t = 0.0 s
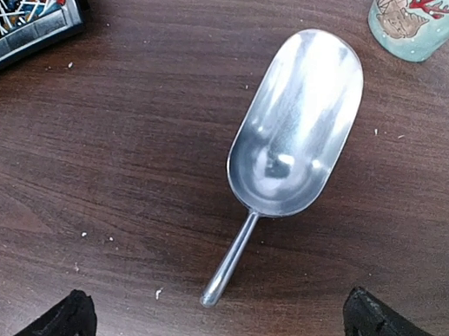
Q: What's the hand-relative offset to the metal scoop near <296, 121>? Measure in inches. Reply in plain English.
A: The hand-frame displacement from the fingertips to the metal scoop near <296, 121> is 1.8 inches to the right, 1.5 inches up and 3.9 inches forward.
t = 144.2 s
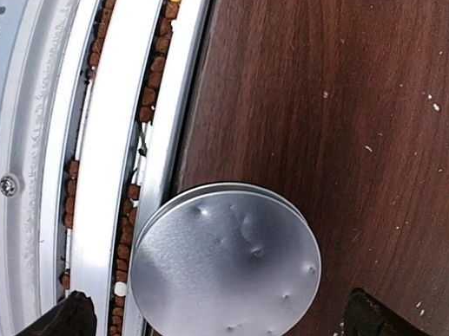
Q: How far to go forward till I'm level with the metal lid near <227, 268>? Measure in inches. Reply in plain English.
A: Projected onto the approach axis, the distance from the fingertips to the metal lid near <227, 268> comes to 0.9 inches.
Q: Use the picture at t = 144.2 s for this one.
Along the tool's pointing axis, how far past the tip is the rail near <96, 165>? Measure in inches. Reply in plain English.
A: In the gripper's forward direction, the gap from the tips to the rail near <96, 165> measures 1.9 inches.
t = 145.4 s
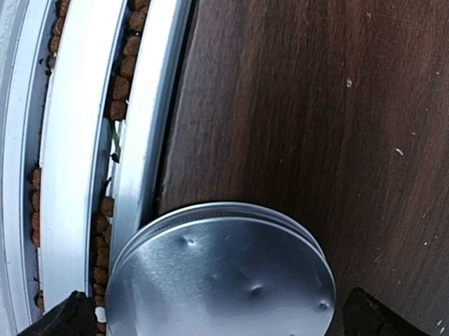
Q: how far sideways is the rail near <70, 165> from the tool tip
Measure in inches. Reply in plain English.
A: Relative to the jaws, the side-to-side position of the rail near <70, 165> is 2.0 inches to the left.
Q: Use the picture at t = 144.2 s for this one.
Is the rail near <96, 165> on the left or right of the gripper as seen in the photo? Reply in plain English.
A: To reach the rail near <96, 165>, the hand has to go left.
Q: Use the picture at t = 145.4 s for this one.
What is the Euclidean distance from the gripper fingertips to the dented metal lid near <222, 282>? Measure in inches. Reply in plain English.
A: The Euclidean distance from the gripper fingertips to the dented metal lid near <222, 282> is 0.7 inches.
